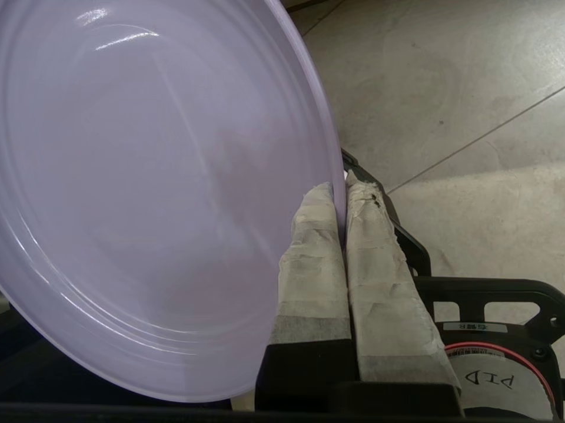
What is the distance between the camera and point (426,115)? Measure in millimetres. 643 millimetres
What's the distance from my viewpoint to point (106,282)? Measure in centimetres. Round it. 21 centimetres
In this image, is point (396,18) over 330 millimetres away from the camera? yes
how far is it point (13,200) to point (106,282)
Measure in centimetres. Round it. 6 centimetres
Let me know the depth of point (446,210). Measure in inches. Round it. 26 inches
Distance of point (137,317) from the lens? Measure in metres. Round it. 0.21 metres
